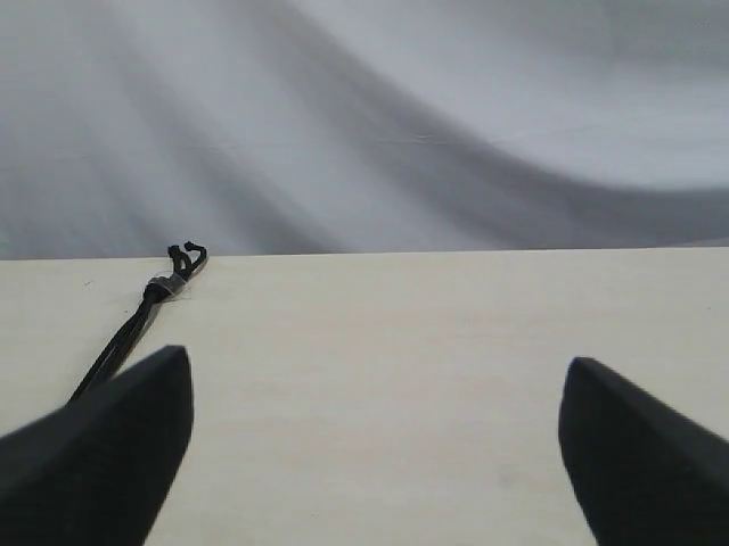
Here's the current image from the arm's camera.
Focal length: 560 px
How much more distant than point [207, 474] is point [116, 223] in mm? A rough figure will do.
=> Roughly 694 mm.
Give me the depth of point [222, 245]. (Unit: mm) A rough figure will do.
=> Roughly 1074 mm.
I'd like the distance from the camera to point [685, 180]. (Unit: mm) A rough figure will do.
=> Roughly 896 mm.
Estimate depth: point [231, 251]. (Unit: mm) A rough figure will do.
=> Roughly 1078 mm.
